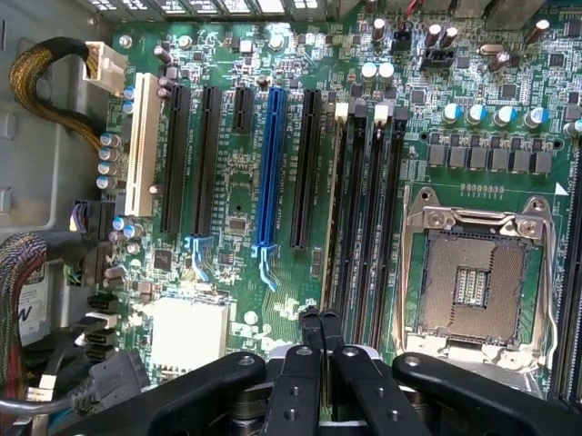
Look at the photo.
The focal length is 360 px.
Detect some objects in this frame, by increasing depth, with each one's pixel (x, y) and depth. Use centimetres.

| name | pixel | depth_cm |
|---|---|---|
| black braided cable bundle | [25, 73] | 16.5 |
| black expansion slot | [566, 380] | 18.2 |
| metal CPU socket | [472, 292] | 19.2 |
| green computer motherboard | [426, 187] | 19.5 |
| black expansion slot | [395, 147] | 19.5 |
| black expansion slot | [368, 229] | 20.0 |
| black expansion slot | [312, 104] | 20.1 |
| black expansion slot | [351, 214] | 20.2 |
| black expansion slot | [244, 96] | 20.5 |
| blue expansion slot | [272, 150] | 20.5 |
| black expansion slot | [330, 296] | 20.6 |
| black expansion slot | [204, 173] | 21.3 |
| white expansion slot | [144, 142] | 21.4 |
| white power connector | [112, 66] | 21.4 |
| black expansion slot | [175, 164] | 21.7 |

